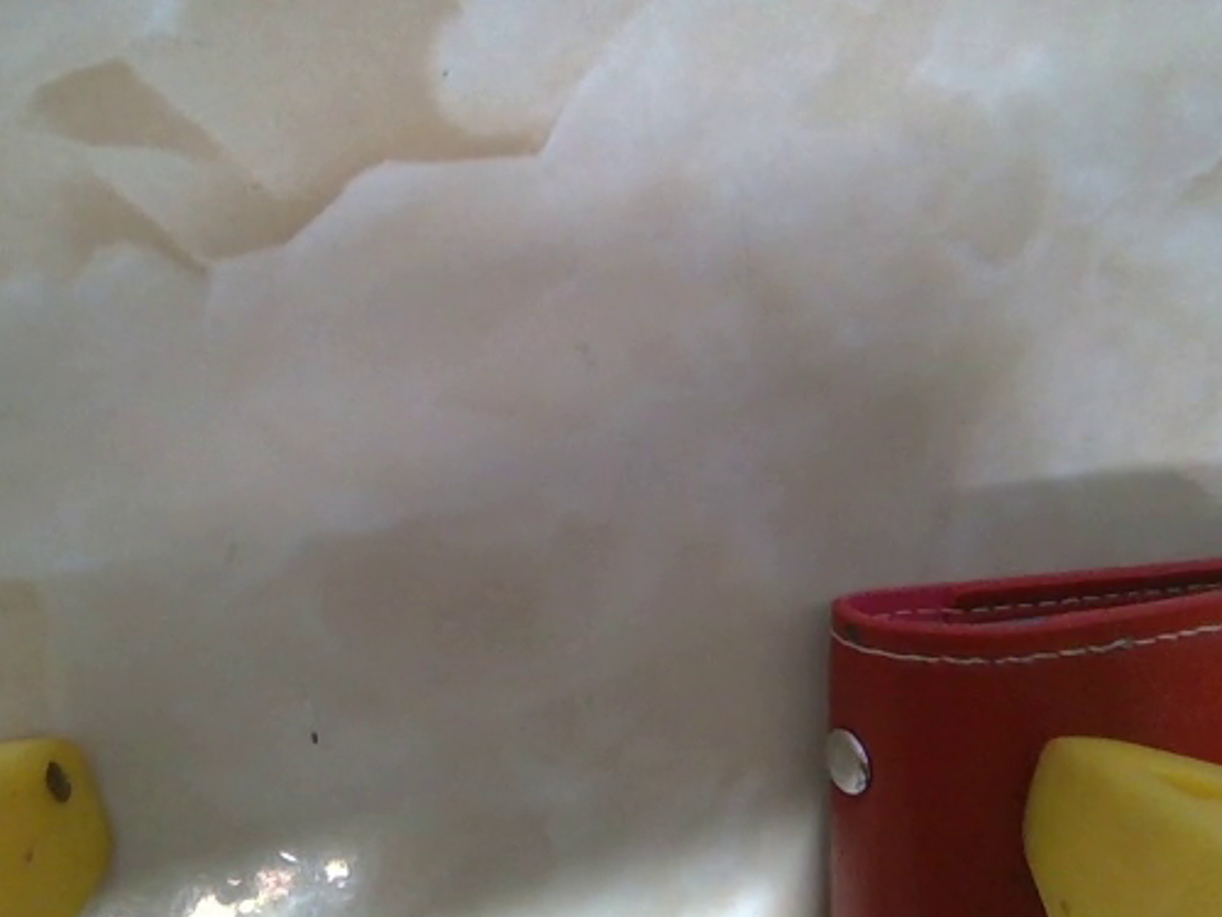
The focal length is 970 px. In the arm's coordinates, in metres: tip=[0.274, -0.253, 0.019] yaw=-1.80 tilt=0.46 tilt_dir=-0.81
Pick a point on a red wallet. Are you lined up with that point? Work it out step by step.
Red wallet: pixel (1208, 659)
Spot straight below the gripper: (530, 745)
Error right in the image ≈ 0.066 m
Error up in the image ≈ 0.010 m
Image right, in the arm's axes = (cos(yaw), sin(yaw)) = (cos(-1.80), sin(-1.80)) = (-0.227, -0.974)
Image up, in the arm's axes = (-sin(yaw), cos(yaw)) = (0.974, -0.227)
Move = error right * image right + error up * image up = 0.066 * (-0.227, -0.974) + 0.010 * (0.974, -0.227) = (-0.005, -0.067) m
New position = tip + move = (0.274, -0.253) + (-0.005, -0.067) = (0.269, -0.320) m
Distance to move = sqrt((-0.005)^2 + (-0.067)^2) = 0.067 m
Lined up (within 0.02 m)? 0.067 >= 0.02, so no
